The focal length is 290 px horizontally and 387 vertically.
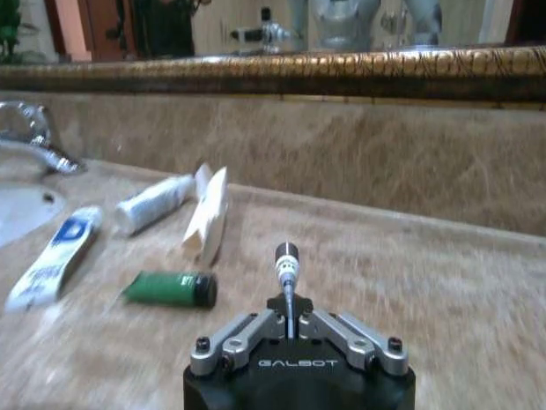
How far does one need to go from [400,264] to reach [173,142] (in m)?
0.472

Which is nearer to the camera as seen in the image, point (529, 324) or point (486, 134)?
point (529, 324)

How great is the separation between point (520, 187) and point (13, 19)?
5.273 ft

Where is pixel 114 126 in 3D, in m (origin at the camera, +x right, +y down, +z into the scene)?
(-0.372, -0.137, 0.669)

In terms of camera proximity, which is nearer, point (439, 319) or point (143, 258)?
point (439, 319)

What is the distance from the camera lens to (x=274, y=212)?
469mm

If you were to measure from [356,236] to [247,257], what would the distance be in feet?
0.501

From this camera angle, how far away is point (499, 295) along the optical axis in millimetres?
295

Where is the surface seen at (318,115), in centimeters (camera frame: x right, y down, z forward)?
(7.2, -10.7, 46.2)

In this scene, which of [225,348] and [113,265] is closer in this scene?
[225,348]

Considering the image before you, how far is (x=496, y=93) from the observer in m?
0.358

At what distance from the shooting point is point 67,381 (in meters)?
0.231

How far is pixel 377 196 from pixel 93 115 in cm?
65.8

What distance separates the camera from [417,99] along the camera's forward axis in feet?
1.306

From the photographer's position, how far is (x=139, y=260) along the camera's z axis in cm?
36.8

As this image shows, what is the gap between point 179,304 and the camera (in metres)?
0.295

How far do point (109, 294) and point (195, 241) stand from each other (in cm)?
10.4

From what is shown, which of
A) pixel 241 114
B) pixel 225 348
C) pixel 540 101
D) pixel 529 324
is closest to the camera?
pixel 225 348

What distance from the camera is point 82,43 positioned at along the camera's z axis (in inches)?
88.02

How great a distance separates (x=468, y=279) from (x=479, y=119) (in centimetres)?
16.4

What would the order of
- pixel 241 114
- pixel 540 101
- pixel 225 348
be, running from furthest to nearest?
pixel 241 114 > pixel 540 101 > pixel 225 348

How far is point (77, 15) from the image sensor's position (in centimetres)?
223.9

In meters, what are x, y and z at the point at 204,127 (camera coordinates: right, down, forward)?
(-0.134, -0.113, 0.562)
